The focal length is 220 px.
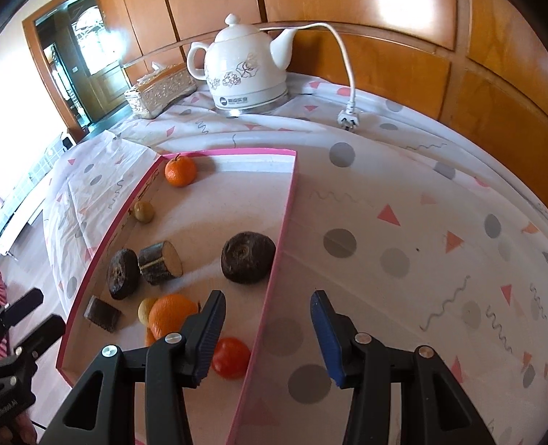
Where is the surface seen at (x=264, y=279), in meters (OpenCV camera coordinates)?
(-0.008, 0.046, 0.176)

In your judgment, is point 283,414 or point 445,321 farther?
point 445,321

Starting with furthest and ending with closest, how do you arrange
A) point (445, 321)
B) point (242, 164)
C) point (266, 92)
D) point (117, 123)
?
point (117, 123) > point (266, 92) > point (242, 164) > point (445, 321)

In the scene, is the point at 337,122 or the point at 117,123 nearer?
the point at 337,122

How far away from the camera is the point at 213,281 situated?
180mm

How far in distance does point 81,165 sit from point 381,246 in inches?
26.27

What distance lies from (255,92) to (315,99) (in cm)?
11.6

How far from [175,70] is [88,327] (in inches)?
23.04

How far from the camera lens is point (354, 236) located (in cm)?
19.4

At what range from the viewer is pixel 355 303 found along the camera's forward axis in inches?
6.24

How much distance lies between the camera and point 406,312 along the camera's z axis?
0.487 ft

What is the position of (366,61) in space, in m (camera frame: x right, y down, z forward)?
(0.163, -0.284, 0.291)

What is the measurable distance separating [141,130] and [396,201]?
20.51 inches

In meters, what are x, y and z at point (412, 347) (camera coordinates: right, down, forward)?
(0.111, 0.096, 0.130)

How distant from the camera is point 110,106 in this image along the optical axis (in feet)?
9.284

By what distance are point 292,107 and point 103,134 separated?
569 millimetres

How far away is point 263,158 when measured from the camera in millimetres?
238

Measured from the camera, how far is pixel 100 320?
13.8 centimetres

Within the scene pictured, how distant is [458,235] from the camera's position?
0.184m

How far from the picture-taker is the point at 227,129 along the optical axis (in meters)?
0.323

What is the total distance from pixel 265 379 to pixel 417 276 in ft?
0.504

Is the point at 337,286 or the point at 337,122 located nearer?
the point at 337,286

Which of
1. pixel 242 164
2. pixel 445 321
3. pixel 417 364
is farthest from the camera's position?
pixel 242 164
